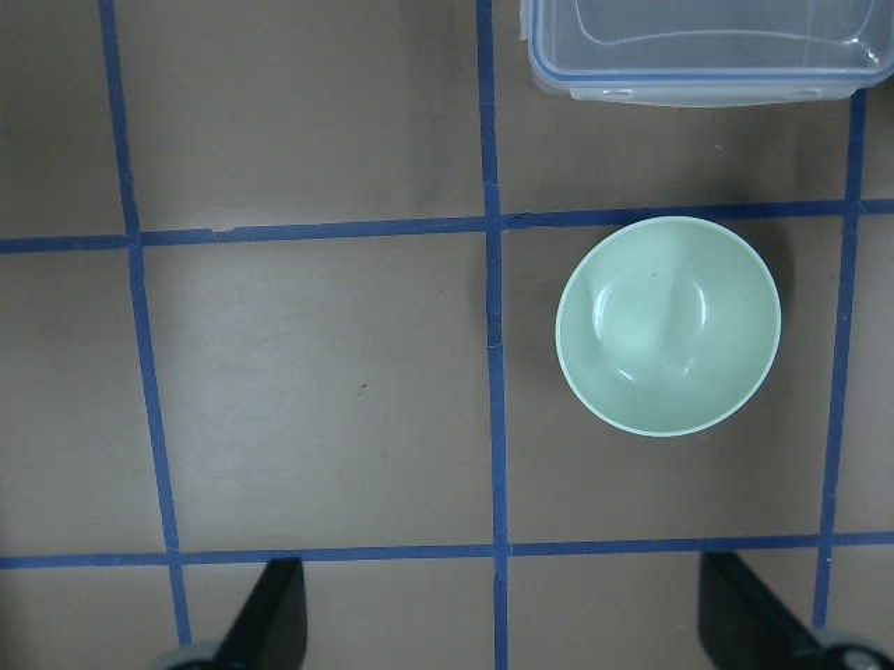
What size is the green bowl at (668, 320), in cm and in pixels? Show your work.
True size ≈ 13.3 cm
Opposite edges: (556, 326), (780, 326)
Size in pixels = 780 - 556 = 224 px
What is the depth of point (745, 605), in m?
0.122
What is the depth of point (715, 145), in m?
0.423
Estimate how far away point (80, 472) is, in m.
0.477
